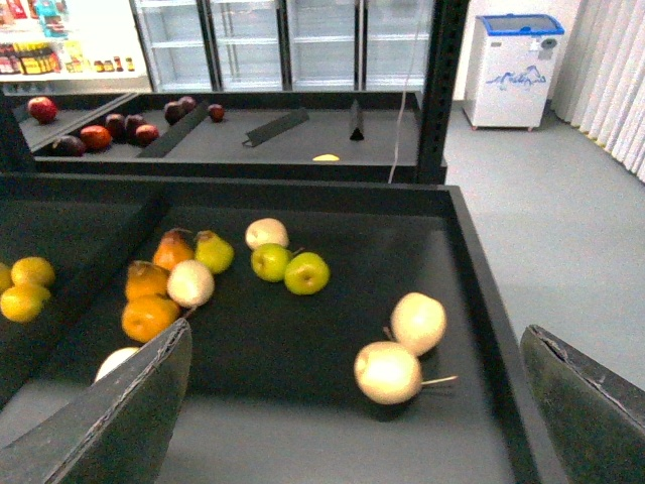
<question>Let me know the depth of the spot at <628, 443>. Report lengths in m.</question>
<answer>0.069m.</answer>
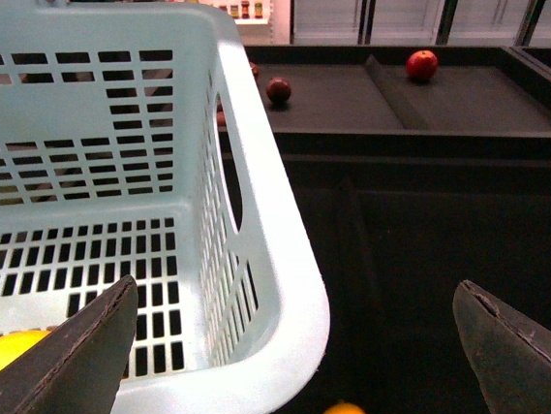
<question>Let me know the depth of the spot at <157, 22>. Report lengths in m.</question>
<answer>0.269m.</answer>
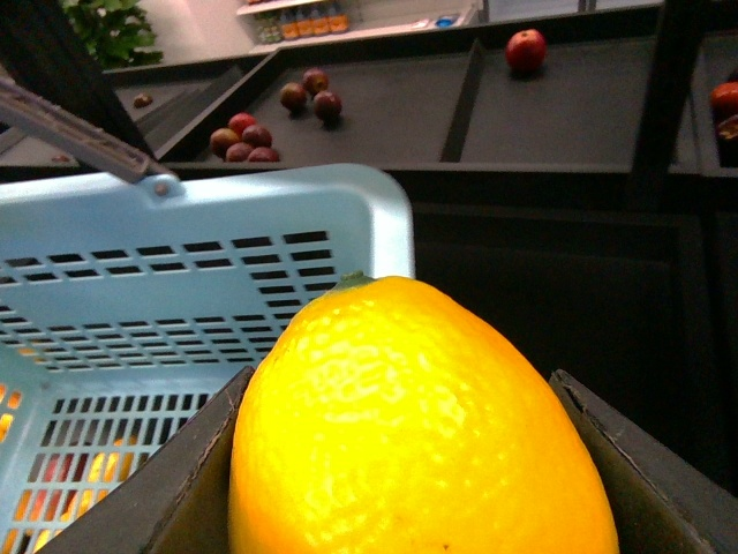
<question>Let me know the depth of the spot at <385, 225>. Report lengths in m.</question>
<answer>0.197m.</answer>
